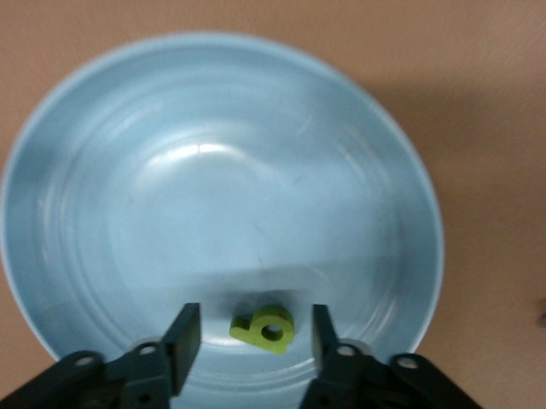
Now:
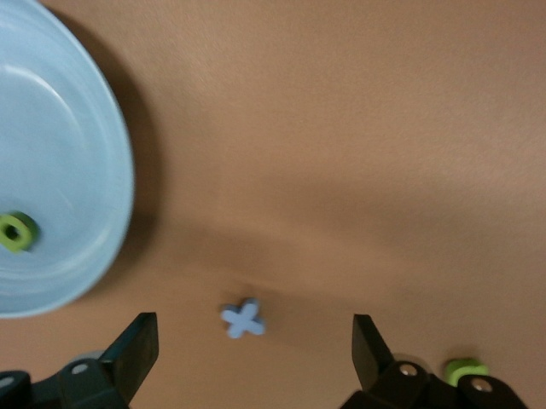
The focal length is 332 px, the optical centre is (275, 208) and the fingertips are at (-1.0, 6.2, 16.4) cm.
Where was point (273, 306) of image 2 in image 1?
out of view
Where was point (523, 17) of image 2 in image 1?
out of view
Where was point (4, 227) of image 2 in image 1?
[260, 330]
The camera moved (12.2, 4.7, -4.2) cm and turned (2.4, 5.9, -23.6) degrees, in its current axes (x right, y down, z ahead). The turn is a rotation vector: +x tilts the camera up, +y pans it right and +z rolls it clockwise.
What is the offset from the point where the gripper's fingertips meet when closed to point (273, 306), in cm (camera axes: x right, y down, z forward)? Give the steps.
In image 1: out of view, so can't triangulate
Depth ≈ 22.3 cm
Right of the camera = (x − centre x) × depth / focal length = (273 − 275) × 22.3 / 332 = -0.1 cm
Down from the camera = (y − centre y) × depth / focal length = (306 − 208) × 22.3 / 332 = 6.6 cm
From the fingertips = (right, down, depth) − fingertips = (-0.1, 6.6, 22.3) − (-1.0, 6.2, 16.4) = (0.9, 0.4, 5.9) cm
Would closing now pinch that exact spot? no
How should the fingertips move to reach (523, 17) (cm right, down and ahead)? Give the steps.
In image 1: out of view, so can't triangulate
Depth ≈ 17.4 cm
Right of the camera = (x − centre x) × depth / focal length = (523 − 275) × 17.4 / 332 = 13.0 cm
Down from the camera = (y − centre y) × depth / focal length = (17 − 208) × 17.4 / 332 = -10.0 cm
From the fingertips = (right, down, depth) − fingertips = (13.0, -10.0, 17.4) − (-1.0, 6.2, 16.4) = (14.0, -16.2, 1.0) cm
Would closing now pinch that exact spot? no
